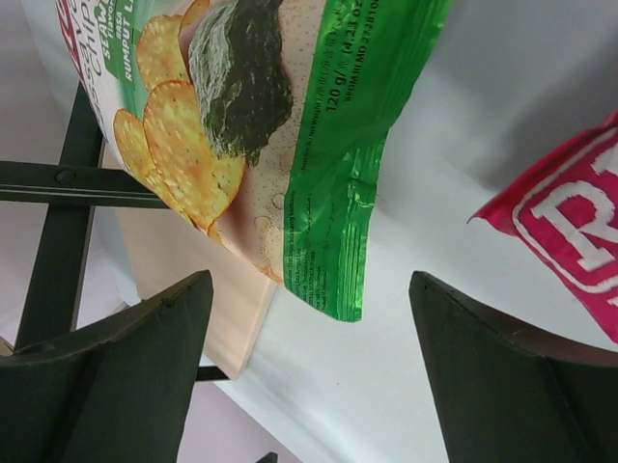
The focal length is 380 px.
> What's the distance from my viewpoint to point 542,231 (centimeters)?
Roughly 15.8 cm
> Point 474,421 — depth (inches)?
Roughly 3.6 in
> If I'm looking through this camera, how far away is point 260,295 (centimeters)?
Roughly 38.8 cm
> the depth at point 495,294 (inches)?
Roughly 9.6 in
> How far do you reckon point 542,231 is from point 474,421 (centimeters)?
Roughly 9.9 cm
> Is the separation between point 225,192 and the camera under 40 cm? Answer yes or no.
Yes
